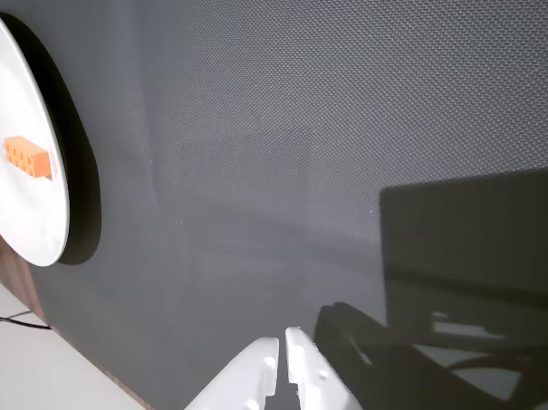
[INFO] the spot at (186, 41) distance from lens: 0.123 m.
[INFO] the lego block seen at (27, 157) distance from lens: 0.197 m.
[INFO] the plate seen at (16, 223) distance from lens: 0.262 m.
